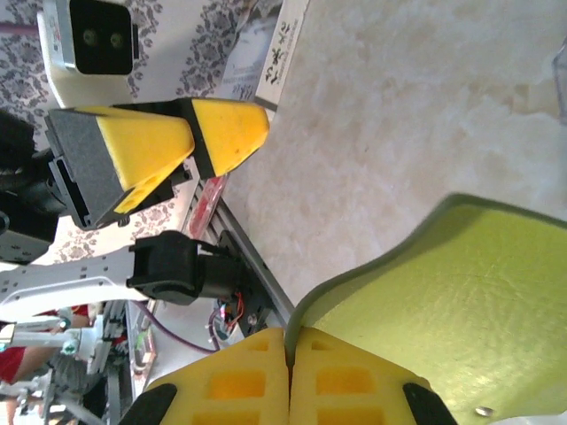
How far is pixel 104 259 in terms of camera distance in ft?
1.425

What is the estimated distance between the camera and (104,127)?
152mm

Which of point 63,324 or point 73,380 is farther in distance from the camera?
point 73,380

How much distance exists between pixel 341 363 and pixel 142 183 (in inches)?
5.07

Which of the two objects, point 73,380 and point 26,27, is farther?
point 73,380

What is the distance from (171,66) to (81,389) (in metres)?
3.627

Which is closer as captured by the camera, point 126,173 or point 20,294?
point 126,173

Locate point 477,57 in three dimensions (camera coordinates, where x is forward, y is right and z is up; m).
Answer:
(0.273, 0.153, 0.125)

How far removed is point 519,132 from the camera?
0.237m

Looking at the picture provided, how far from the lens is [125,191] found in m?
0.159

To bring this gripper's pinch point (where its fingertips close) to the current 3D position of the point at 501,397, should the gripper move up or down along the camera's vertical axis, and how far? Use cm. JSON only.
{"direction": "down", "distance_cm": 5.5}

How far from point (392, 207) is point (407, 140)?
6.3cm

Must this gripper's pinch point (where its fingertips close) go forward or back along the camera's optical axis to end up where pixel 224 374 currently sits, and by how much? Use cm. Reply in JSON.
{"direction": "back", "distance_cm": 2.3}

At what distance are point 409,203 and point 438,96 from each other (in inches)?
3.74

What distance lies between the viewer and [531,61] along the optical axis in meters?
0.239

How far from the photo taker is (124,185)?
0.158m

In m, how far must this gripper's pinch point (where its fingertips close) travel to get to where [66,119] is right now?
0.145

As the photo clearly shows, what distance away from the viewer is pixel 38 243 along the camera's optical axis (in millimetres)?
281

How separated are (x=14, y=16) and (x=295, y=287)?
1.904 ft

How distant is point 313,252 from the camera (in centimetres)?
39.7

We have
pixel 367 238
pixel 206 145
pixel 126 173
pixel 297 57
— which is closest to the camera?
pixel 126 173

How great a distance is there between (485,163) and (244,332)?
0.356 m

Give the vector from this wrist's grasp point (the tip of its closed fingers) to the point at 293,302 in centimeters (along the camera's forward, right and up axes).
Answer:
(31.6, 1.1, -6.6)

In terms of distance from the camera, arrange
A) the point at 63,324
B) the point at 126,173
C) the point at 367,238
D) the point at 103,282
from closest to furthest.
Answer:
1. the point at 126,173
2. the point at 367,238
3. the point at 103,282
4. the point at 63,324

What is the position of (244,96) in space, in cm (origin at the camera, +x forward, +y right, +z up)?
(54.4, -6.1, 18.7)

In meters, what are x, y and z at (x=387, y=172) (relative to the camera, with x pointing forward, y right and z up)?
(0.328, 0.098, 0.042)

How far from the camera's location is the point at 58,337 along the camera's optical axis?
3.909 feet
